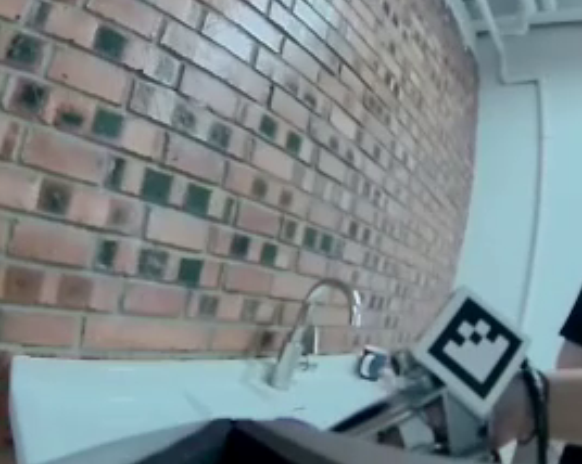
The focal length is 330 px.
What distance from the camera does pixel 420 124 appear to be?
1136 mm

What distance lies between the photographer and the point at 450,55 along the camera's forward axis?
1384 millimetres

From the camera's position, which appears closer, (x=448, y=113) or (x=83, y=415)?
(x=83, y=415)

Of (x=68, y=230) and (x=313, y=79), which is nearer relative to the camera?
(x=68, y=230)

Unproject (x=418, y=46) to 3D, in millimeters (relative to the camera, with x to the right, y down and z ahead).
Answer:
(471, -656, 1107)

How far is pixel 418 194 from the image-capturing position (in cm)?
116.6

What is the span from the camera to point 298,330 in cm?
64.8

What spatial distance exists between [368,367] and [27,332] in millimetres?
815

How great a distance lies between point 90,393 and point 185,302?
21.5 centimetres

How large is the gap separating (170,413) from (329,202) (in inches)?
22.13

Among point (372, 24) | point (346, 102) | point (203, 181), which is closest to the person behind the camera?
point (203, 181)

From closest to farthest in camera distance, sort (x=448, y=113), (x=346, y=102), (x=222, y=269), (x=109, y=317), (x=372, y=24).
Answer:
(x=109, y=317)
(x=222, y=269)
(x=346, y=102)
(x=372, y=24)
(x=448, y=113)

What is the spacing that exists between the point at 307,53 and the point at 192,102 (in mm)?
325

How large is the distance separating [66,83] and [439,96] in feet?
4.354

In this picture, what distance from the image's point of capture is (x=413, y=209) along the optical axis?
3.773ft

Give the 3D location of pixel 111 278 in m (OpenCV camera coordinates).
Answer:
(-0.259, 0.067, 0.424)

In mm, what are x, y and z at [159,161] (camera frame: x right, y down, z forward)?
(-195, -111, 466)

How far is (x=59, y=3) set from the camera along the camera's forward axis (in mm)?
324

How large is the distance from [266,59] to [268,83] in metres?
0.048

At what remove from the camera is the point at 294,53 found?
2.151ft

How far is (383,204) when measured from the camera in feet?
3.214

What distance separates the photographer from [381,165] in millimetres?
950

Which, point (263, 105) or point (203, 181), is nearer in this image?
point (203, 181)
